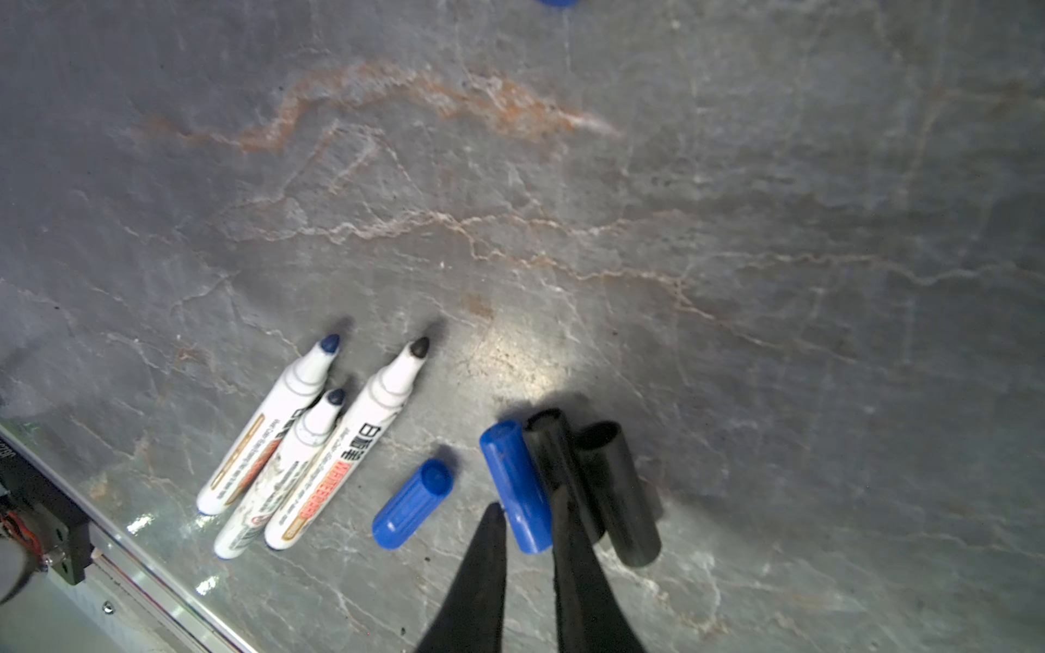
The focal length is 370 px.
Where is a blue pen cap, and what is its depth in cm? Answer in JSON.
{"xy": [515, 485], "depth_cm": 10.4}
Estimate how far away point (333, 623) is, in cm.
17.7
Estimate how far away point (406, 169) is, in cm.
10.3
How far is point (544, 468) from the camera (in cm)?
9.9
